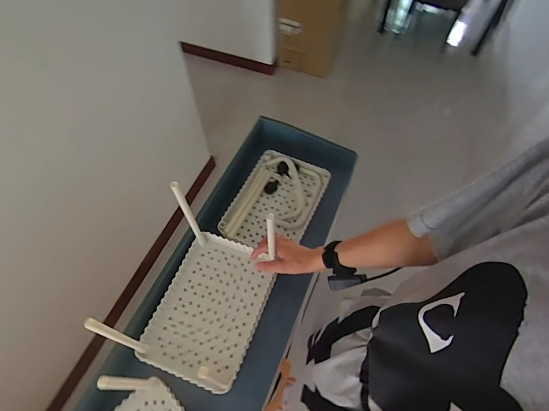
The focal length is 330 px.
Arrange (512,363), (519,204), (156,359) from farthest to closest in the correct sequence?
(156,359) → (519,204) → (512,363)

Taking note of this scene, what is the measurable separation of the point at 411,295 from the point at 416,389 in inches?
4.53

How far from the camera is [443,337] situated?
307 millimetres

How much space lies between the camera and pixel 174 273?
709mm

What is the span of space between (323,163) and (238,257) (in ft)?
1.252

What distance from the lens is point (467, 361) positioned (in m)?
0.282

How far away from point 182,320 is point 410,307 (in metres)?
0.485

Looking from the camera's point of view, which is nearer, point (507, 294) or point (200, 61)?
point (507, 294)

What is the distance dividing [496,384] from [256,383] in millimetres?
507

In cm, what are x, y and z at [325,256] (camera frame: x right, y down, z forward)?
(9.8, 9.9, 63.3)

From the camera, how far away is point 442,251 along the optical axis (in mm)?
430

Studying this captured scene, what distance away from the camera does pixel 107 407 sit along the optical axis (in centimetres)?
60.2

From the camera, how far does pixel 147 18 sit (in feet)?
3.823

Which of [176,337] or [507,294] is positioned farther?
[176,337]

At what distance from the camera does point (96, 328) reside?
463mm

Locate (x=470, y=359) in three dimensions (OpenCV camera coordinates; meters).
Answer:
(0.167, 0.131, 0.279)

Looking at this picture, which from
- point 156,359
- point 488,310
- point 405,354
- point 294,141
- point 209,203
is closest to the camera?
point 488,310

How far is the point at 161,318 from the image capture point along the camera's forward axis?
0.688m

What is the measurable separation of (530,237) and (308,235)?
2.504 ft

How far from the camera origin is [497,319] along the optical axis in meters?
0.260

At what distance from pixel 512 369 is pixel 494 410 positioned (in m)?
0.040

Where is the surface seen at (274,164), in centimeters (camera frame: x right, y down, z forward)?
(0.0, -11.8, 93.6)

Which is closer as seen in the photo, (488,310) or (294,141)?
(488,310)
